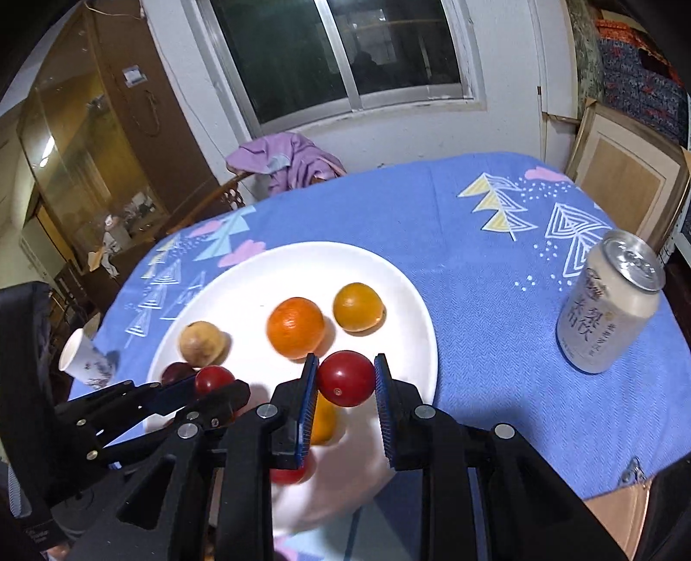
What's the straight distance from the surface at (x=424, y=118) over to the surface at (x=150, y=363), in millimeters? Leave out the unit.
1233
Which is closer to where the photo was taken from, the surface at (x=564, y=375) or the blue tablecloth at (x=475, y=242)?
surface at (x=564, y=375)
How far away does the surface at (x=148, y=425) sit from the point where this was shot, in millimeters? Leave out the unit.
164
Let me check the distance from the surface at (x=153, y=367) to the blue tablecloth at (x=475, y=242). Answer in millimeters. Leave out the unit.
349
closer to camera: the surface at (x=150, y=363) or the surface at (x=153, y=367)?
surface at (x=153, y=367)
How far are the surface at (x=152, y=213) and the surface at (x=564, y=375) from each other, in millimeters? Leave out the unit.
1516
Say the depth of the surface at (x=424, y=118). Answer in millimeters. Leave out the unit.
932
